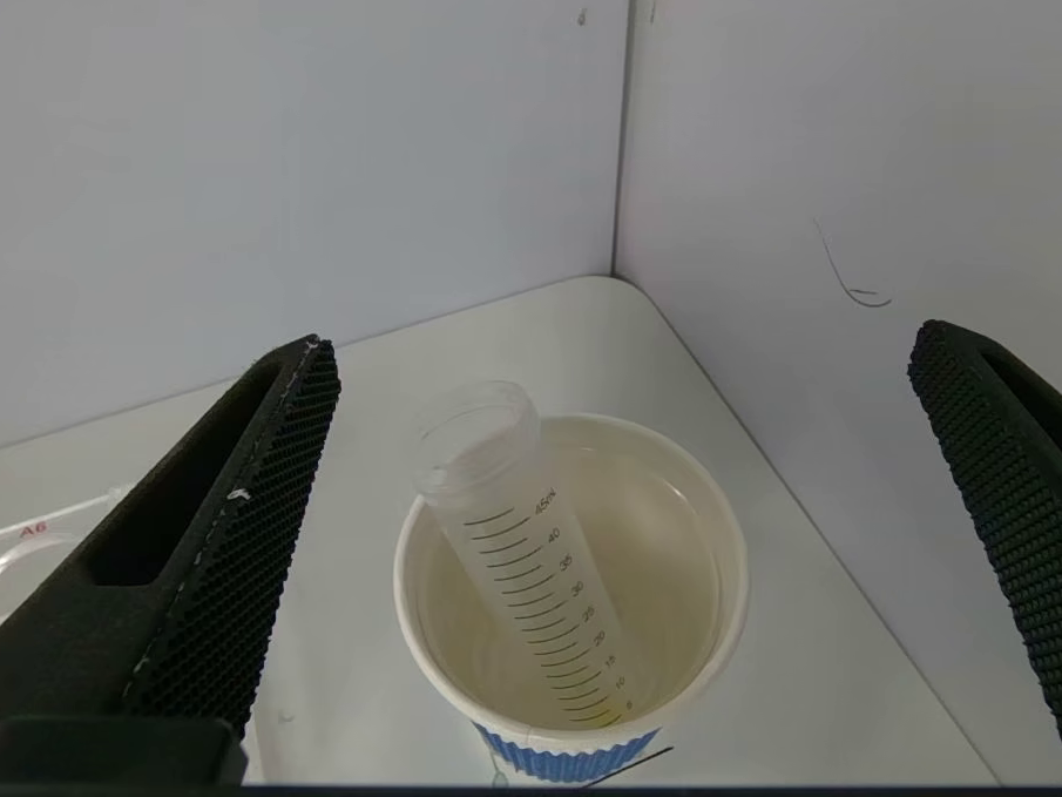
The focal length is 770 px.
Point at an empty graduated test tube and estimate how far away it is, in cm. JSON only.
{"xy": [523, 539], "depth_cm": 18.0}
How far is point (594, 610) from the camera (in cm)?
17.5
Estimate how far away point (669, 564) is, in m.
0.179
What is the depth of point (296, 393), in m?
0.105
